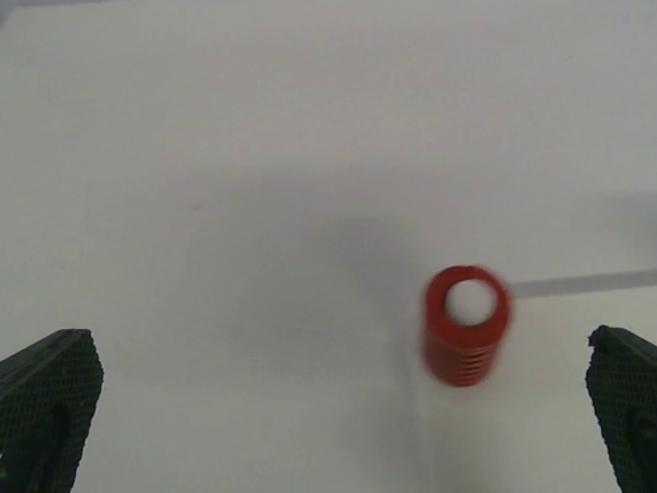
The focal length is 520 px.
What distance along the pointing axis separates the jaws from the red spring at (461, 352)?
1) 3.8 in 2) 10.0 in 3) 2.3 in 4) 6.1 in
Answer:
3
How much do the fingers need to go left or right to get in line with the red spring at (461, 352)?
1) 1.6 in to the left 2) 1.6 in to the right
Answer:
2
